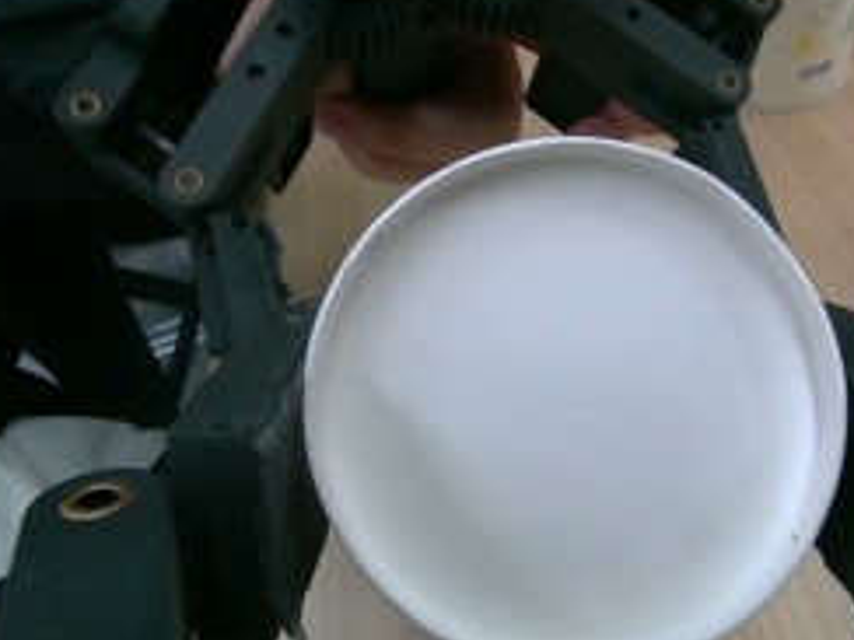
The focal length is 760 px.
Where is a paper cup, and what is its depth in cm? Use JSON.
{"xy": [575, 400], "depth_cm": 8.0}
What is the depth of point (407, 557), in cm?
7.8
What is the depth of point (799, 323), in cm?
7.9
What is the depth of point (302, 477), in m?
0.08
